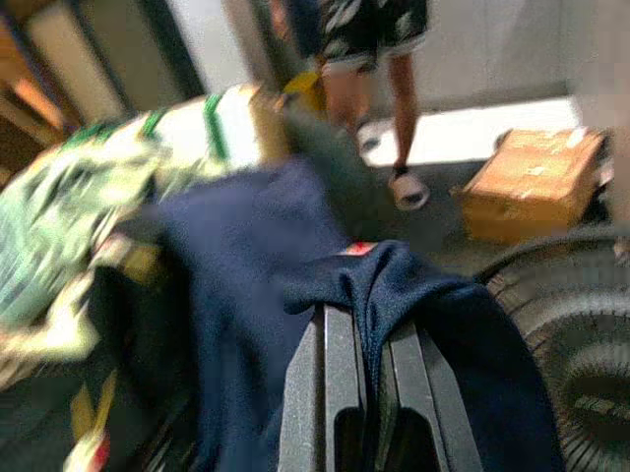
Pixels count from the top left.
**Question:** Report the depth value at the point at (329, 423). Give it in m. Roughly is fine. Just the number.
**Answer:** 0.07

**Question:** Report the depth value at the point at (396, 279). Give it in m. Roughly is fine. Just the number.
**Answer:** 0.08

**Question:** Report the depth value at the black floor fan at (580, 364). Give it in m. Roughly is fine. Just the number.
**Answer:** 0.34

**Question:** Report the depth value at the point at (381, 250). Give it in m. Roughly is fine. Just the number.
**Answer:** 0.09

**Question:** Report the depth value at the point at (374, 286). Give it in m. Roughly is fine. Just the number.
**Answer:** 0.08

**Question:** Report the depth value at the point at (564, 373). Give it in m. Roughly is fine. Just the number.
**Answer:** 0.35

